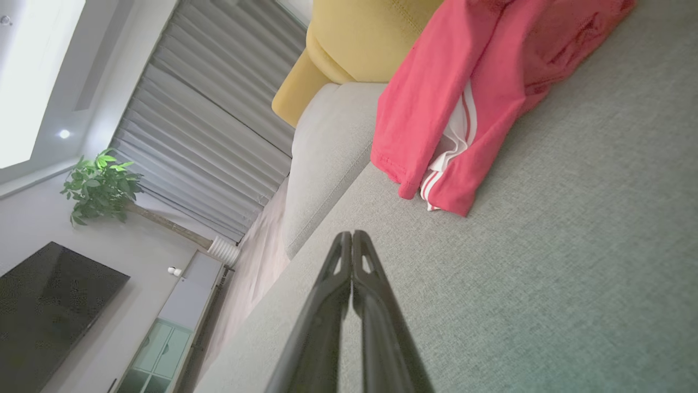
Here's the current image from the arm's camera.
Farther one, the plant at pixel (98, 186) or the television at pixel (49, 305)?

plant

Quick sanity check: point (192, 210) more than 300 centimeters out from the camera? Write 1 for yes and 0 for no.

1

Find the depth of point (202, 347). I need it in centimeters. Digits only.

252.8

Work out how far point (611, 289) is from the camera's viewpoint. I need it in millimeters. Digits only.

121

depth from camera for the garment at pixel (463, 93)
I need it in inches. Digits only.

8.3

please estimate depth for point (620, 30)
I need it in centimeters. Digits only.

17.9

